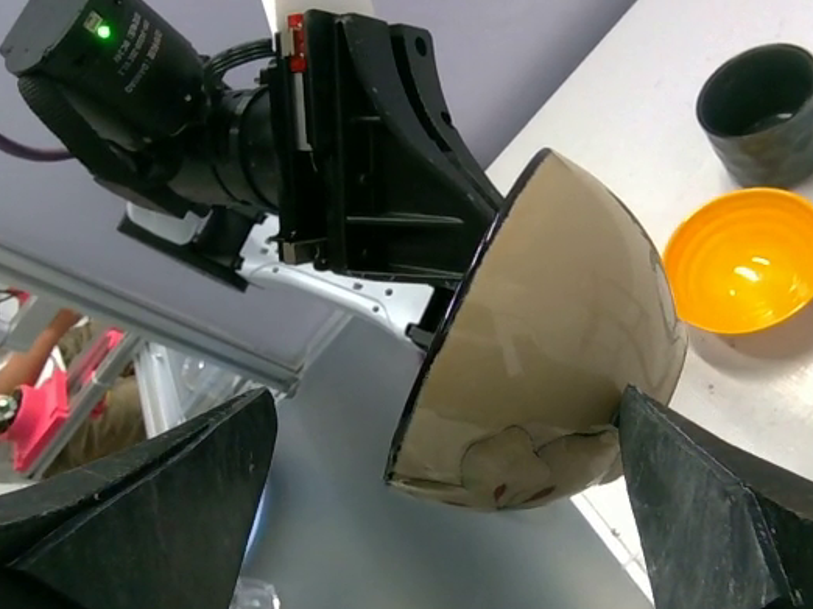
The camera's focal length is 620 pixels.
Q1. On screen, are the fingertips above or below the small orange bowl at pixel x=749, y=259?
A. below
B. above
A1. A

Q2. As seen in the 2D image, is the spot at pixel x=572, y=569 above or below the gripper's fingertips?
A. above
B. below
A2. B

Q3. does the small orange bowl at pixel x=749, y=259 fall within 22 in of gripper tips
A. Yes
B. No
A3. A

